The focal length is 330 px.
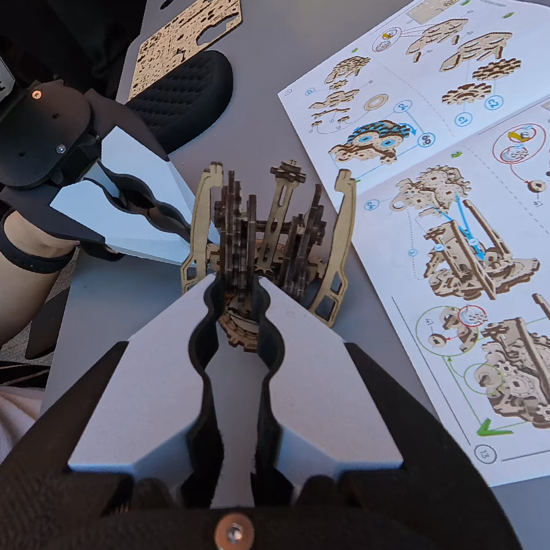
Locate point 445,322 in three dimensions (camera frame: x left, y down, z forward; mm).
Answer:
(-74, 22, 154)

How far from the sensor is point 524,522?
11.1 cm

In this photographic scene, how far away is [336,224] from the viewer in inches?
5.48

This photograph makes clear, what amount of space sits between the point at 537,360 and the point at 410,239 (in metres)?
0.075

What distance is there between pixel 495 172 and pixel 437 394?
4.43 inches

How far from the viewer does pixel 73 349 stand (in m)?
0.255

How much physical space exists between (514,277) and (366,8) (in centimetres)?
27.3

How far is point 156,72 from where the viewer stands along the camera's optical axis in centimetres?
46.2

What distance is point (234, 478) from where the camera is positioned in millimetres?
153

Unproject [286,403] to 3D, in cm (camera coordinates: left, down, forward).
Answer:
(-0.2, 3.0, 7.4)

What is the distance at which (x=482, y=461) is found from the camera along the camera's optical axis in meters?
0.123

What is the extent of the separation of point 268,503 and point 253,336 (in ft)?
0.249

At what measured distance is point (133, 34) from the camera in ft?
3.053

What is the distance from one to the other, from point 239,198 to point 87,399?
0.097 metres

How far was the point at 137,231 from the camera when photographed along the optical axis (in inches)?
7.14

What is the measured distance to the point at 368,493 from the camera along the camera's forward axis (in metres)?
0.058

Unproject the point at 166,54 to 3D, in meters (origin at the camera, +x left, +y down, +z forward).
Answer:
(0.156, -0.305, 0.479)
